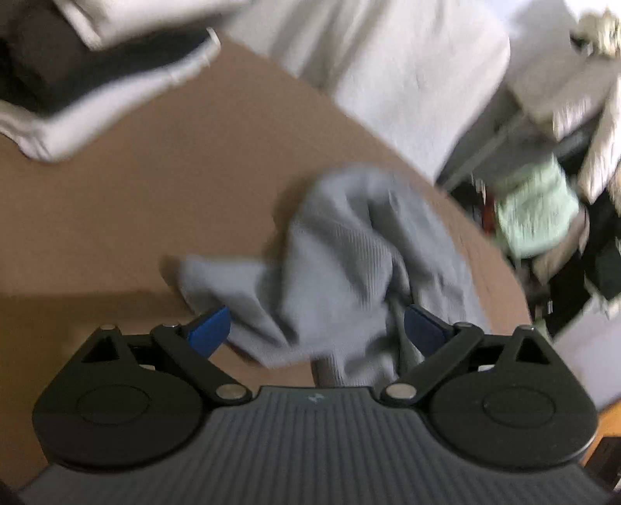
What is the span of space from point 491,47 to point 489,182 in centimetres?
54.1

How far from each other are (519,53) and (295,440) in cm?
144.2

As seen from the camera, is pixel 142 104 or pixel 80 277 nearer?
pixel 80 277

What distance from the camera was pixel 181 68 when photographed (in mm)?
328

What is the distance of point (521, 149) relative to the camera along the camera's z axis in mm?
810

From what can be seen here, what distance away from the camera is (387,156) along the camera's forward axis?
636mm

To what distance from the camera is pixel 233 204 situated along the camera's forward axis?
0.27 m

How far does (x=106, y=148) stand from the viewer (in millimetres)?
205

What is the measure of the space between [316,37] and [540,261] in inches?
53.25

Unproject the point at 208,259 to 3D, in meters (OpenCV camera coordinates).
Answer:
(-0.086, 0.012, 0.217)

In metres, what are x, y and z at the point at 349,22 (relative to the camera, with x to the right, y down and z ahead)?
(0.090, -0.620, 0.629)

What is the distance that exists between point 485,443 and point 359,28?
0.88 meters

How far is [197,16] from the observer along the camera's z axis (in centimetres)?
24.5

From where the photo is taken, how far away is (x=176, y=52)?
0.29m

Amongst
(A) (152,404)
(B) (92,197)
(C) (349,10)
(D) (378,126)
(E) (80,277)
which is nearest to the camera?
(A) (152,404)

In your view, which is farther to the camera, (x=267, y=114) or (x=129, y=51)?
(x=267, y=114)

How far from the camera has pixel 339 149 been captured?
0.49 meters

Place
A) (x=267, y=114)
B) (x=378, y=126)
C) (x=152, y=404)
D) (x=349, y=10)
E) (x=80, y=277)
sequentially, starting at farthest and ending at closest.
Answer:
(x=378, y=126) → (x=349, y=10) → (x=267, y=114) → (x=80, y=277) → (x=152, y=404)

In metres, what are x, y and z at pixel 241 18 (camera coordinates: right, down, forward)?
(-0.238, -0.709, 0.676)

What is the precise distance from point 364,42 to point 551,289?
5.130ft

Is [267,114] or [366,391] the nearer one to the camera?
[366,391]

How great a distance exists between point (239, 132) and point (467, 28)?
829 mm

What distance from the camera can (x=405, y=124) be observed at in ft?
2.71
